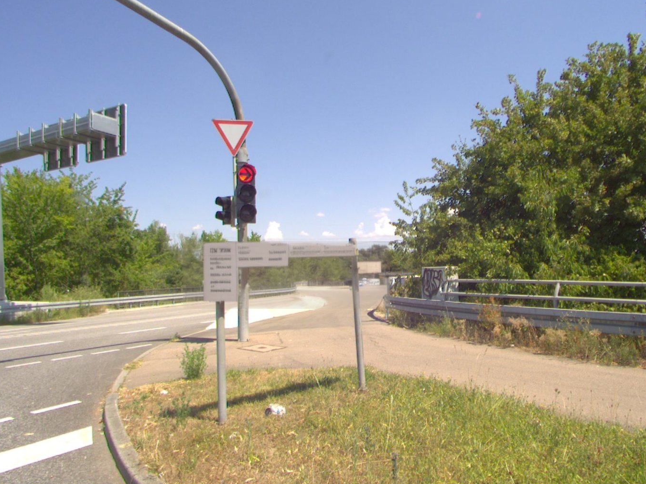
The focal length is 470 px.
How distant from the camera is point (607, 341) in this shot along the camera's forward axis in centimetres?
660

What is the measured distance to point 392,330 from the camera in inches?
394

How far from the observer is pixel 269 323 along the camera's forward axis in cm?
1318

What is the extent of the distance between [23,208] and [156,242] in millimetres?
10692

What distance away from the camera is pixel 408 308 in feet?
35.4

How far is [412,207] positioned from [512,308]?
1016 cm

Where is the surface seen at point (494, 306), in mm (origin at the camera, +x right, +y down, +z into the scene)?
(3018, 1085, 7950)

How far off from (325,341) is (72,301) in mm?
21229

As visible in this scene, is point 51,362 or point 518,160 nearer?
point 51,362

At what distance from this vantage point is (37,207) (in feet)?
100

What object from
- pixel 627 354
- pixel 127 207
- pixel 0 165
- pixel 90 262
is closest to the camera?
pixel 627 354

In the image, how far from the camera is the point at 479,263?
965cm

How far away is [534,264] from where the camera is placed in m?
8.80

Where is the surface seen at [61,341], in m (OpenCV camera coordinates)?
(-6.27, 2.34, 11.95)

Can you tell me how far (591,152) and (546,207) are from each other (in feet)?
7.56

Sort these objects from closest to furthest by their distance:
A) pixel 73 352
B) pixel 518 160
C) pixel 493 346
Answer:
pixel 493 346 < pixel 73 352 < pixel 518 160

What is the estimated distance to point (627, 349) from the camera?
5916 mm

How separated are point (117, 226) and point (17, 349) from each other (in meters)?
25.4

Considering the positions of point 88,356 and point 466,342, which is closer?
point 466,342

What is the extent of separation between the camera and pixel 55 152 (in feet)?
76.3

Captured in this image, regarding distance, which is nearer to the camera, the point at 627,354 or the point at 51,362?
the point at 627,354

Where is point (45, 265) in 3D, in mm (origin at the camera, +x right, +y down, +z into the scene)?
(-17242, 1491, 31349)

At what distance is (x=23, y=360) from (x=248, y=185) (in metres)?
5.08
